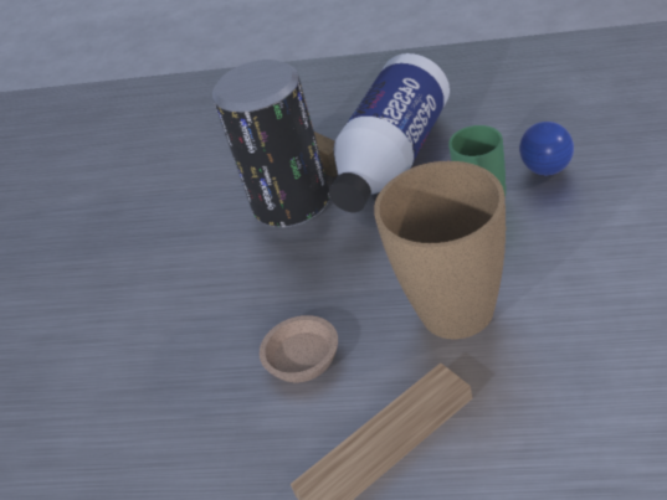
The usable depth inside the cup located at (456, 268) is 93 millimetres.
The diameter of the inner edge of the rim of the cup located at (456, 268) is 75 millimetres.
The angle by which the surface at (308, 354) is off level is 0 deg.
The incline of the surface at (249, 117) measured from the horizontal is 89 deg.
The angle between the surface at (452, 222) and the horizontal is 81 deg.
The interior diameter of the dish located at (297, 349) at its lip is 46 millimetres.
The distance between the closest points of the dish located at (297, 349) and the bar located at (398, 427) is 57 millimetres.
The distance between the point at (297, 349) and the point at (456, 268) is 142 millimetres.
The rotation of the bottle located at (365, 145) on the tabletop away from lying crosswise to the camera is 66 deg.
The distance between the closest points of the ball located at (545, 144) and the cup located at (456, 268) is 110 millimetres.
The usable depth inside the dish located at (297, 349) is 9 millimetres.
